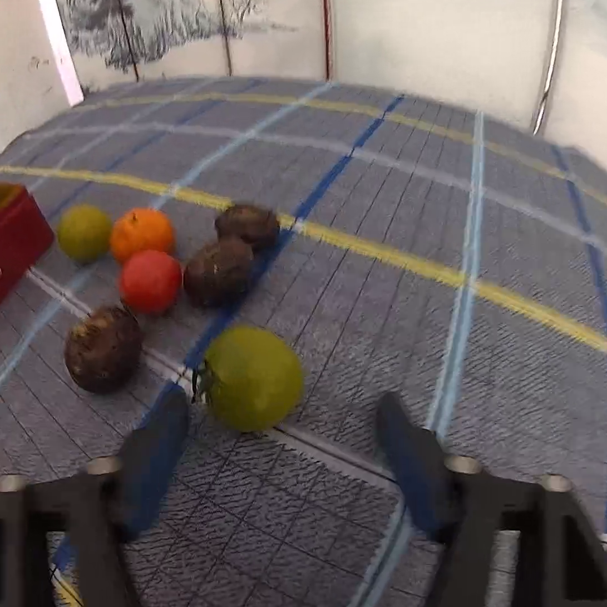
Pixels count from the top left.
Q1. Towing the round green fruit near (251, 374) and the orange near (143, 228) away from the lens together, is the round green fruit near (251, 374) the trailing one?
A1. Yes

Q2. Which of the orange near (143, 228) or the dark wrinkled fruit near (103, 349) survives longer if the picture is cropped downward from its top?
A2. The dark wrinkled fruit

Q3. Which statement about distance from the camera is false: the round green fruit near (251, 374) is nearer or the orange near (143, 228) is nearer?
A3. The orange is nearer

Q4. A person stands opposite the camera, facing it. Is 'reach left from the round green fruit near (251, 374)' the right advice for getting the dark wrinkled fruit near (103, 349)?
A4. No

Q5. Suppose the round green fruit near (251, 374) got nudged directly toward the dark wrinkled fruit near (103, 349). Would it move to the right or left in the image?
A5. Left

